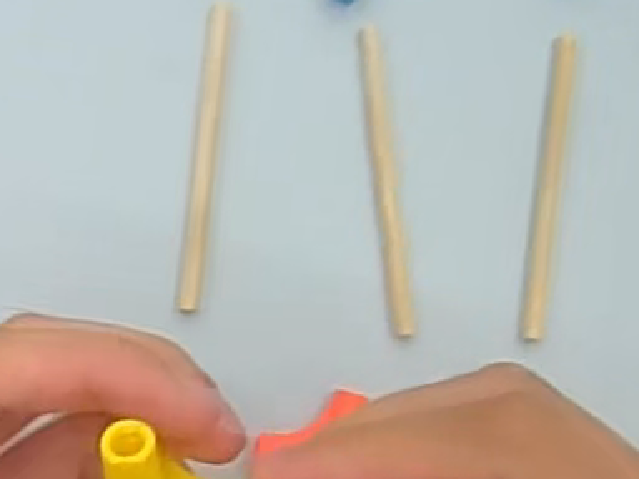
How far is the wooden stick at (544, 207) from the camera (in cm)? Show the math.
Opposite edges: (566, 36), (530, 343)
Real span ≈ 8.6 cm
Span in the image = √((566 − 530)² + (343 − 36)²) = 309 px
Focal length ≈ 1150 px
Depth = focal length × real span ÷ span in the image = 1150 × 8.6 ÷ 309 = 32.0 cm
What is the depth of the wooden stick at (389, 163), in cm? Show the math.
Opposite edges: (367, 25), (405, 341)
Real span ≈ 8.8 cm
Span in the image = √((405 − 367)² + (341 − 25)²) = 318 px
Depth = focal length × real span ÷ span in the image = 1150 × 8.8 ÷ 318 = 31.8 cm
